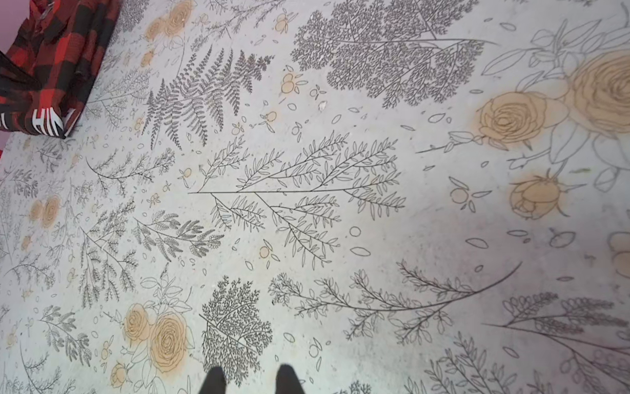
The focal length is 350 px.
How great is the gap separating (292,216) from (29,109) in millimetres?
396

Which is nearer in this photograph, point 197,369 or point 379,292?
point 379,292

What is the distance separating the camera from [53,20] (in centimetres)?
38.4

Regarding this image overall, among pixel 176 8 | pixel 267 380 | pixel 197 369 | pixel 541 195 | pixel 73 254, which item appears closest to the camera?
pixel 541 195

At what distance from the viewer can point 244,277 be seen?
0.231 m

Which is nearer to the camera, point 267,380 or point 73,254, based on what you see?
point 267,380

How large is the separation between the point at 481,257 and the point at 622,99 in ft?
0.285

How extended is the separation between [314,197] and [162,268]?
0.140 metres

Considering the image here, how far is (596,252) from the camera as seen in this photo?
166 mm

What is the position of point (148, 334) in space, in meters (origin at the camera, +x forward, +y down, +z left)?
(0.252, 0.101, 0.130)

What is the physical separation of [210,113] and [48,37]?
0.971ft

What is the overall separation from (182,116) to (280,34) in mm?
114

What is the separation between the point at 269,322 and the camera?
0.214 metres

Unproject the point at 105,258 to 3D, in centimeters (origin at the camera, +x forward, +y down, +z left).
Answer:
(30.0, 5.6, 20.0)

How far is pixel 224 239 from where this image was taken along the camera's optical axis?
247 millimetres

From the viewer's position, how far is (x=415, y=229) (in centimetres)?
19.6

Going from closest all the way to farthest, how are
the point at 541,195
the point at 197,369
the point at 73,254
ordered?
the point at 541,195, the point at 197,369, the point at 73,254

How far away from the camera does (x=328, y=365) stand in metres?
0.193

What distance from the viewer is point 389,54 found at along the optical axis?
0.234 meters

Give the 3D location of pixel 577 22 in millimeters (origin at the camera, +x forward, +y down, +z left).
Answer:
(195, -80, -125)

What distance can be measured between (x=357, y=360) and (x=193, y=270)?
132 millimetres

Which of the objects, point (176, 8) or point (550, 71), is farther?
point (176, 8)

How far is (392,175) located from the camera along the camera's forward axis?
0.210 metres
